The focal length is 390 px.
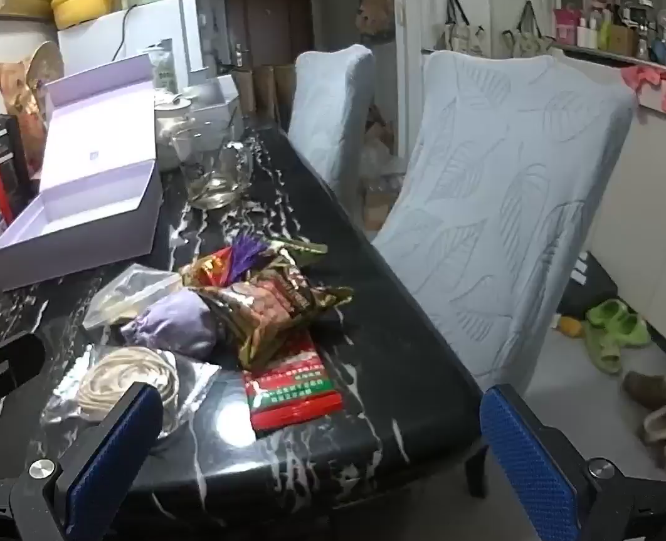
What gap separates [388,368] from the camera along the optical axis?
0.853 feet

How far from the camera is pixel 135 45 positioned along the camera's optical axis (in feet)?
3.334

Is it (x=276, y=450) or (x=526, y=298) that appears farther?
(x=526, y=298)

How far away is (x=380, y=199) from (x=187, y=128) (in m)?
1.357

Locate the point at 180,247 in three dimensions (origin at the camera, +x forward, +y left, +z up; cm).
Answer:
(42.9, 17.9, 2.7)

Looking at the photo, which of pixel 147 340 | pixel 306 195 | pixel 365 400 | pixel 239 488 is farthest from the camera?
pixel 306 195

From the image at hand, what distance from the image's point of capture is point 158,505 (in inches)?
6.95

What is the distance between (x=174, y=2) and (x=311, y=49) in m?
3.112

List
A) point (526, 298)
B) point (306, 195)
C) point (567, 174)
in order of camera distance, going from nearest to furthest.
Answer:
point (567, 174), point (526, 298), point (306, 195)

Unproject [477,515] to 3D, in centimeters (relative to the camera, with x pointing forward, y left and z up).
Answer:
(76.4, -36.0, -60.2)

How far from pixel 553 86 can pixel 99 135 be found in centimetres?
75.1

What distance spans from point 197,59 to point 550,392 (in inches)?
63.92

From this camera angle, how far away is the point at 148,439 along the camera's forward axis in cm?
9.4

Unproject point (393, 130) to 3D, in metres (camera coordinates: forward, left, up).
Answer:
(2.279, -0.380, 0.874)

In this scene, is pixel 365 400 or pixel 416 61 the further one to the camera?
pixel 416 61

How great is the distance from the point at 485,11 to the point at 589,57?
3.203 ft

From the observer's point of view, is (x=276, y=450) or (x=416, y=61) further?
(x=416, y=61)

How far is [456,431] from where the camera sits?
21.6cm

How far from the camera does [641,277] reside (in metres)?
1.195

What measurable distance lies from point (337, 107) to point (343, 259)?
0.585 m

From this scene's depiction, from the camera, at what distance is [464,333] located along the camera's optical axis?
54.2cm

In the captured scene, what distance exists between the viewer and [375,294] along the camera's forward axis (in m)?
0.334

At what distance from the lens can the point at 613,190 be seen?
50.63 inches
